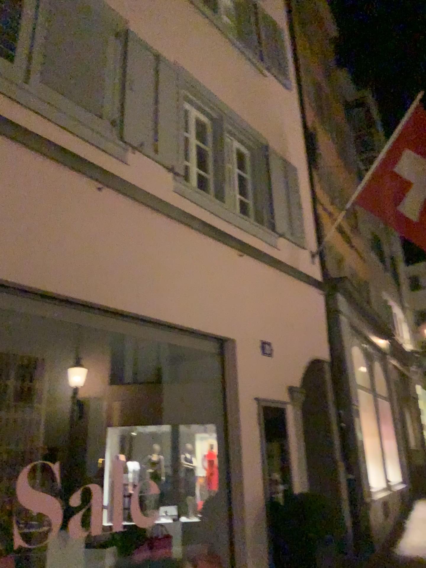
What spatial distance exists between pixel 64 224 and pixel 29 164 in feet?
1.51

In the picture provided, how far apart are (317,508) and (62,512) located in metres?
2.17

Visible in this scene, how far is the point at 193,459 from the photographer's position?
4.53 metres

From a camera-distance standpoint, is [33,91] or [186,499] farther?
[186,499]

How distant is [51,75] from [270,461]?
375 centimetres

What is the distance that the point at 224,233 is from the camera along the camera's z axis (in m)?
4.89

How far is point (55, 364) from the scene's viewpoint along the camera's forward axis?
14.3ft

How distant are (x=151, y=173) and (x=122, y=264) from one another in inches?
39.2

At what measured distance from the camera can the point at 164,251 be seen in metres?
4.12

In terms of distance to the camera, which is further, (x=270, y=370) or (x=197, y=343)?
(x=270, y=370)

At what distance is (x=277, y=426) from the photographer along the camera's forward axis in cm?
453

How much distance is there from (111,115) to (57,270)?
5.11ft

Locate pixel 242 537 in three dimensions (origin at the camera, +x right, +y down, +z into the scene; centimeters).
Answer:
(25, 222, 407)

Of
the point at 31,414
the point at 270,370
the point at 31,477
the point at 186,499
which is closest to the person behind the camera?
the point at 31,477

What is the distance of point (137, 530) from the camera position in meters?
3.62

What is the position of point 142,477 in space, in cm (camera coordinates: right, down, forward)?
(-63, 178, 425)

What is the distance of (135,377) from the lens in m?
4.75

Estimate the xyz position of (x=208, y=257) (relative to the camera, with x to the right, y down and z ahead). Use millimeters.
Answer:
(-34, -200, 4609)

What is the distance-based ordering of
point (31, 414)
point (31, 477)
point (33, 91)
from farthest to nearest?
point (31, 414) → point (31, 477) → point (33, 91)

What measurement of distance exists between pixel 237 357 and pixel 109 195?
196 centimetres

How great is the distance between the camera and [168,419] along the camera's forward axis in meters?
4.88

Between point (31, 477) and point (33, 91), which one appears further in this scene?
point (31, 477)

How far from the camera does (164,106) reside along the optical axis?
4641 millimetres
